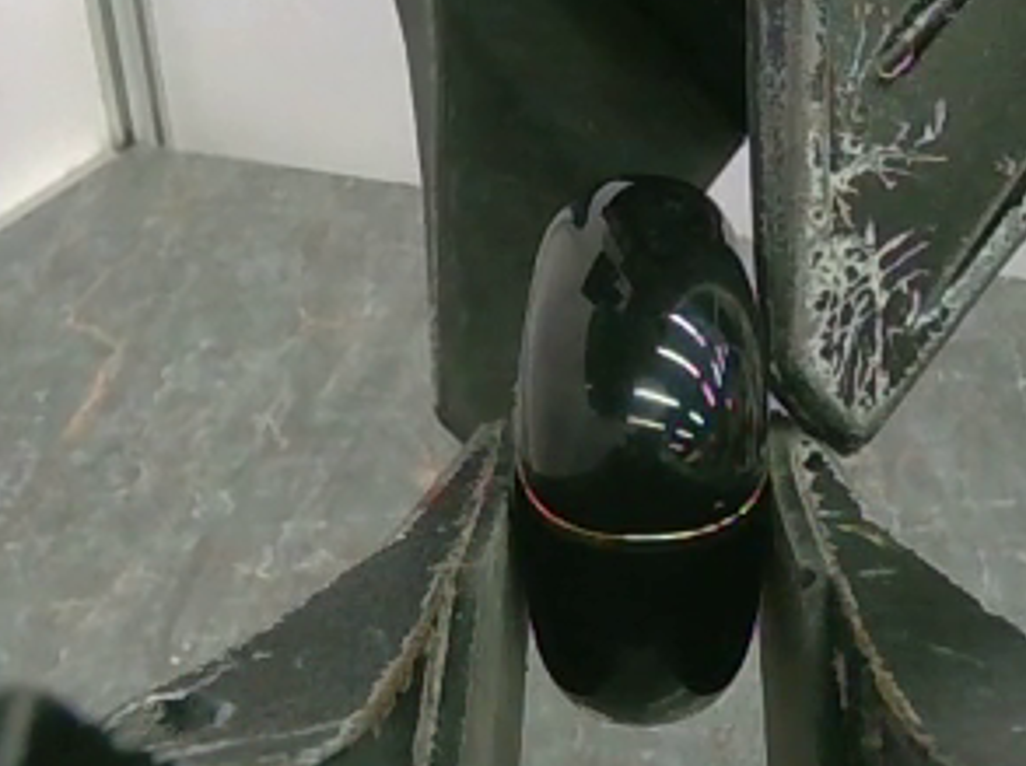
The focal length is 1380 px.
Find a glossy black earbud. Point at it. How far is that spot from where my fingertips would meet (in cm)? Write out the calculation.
Where the fingertips would meet: pixel (652, 456), depth ≈ 14.9 cm
Glossy black earbud: pixel (635, 515), depth ≈ 11.9 cm
Ahead = object depth − fingertip depth = 11.9 − 14.9 = -3.0 cm
Right of the fingertips ≈ -0.1 cm
Down from the fingertips ≈ 0.1 cm
Distance = √(ahead² + right² + down²) = √((-3.0)² + (-0.1)² + 0.1²) = 3.0 cm
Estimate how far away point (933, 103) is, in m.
0.142
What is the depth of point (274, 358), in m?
0.677
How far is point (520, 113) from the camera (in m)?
0.223
